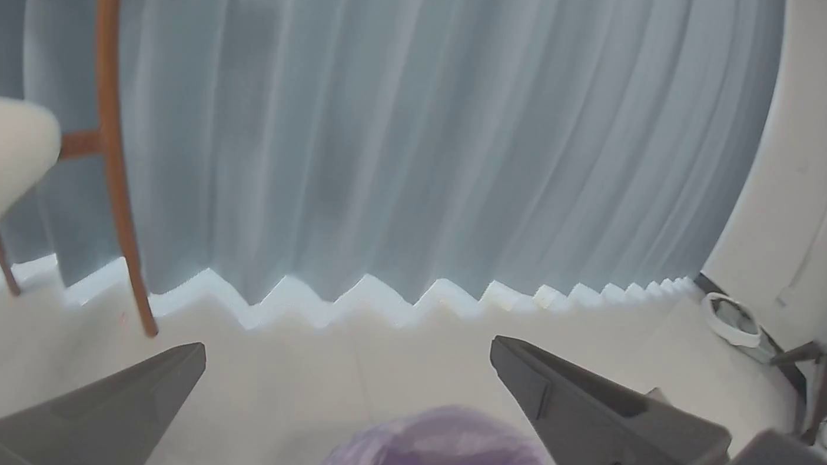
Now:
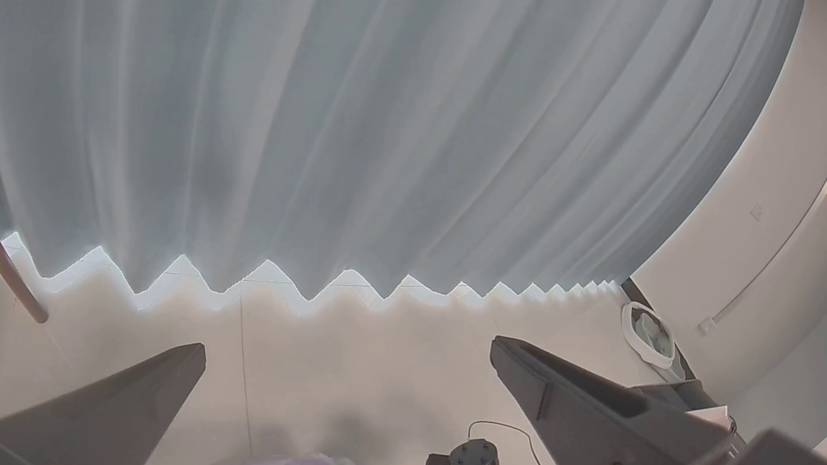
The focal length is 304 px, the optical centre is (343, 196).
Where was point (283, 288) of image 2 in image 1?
[384, 300]
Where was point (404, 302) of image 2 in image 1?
[493, 307]
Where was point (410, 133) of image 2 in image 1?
[487, 127]
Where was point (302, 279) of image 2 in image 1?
[404, 287]
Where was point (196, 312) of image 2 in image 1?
[305, 326]
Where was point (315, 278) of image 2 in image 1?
[415, 286]
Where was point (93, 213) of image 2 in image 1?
[208, 235]
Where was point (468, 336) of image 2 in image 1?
[560, 336]
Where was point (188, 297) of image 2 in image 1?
[297, 312]
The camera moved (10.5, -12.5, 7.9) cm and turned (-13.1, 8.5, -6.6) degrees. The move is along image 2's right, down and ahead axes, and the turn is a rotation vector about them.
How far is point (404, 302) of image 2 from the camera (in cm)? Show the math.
Same point in image 1: (493, 307)
Lens distortion: too large to triangulate
Depth by eye ≈ 83.2 cm
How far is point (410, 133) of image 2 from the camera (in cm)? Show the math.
Same point in image 1: (487, 127)
Lens distortion: too large to triangulate
Depth by eye ≈ 42.5 cm
